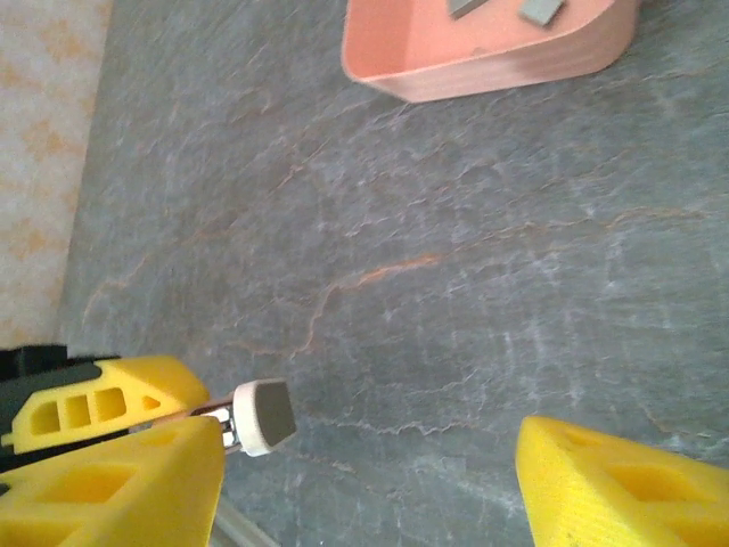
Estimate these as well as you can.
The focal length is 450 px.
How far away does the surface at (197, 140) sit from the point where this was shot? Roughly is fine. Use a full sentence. The surface at (197, 140) lies at roughly 40 cm from the camera.
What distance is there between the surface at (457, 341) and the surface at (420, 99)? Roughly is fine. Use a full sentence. The distance of the surface at (457, 341) from the surface at (420, 99) is about 13 cm.
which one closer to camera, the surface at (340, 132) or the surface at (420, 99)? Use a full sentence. Of the surface at (340, 132) and the surface at (420, 99), the shallower in depth is the surface at (420, 99).
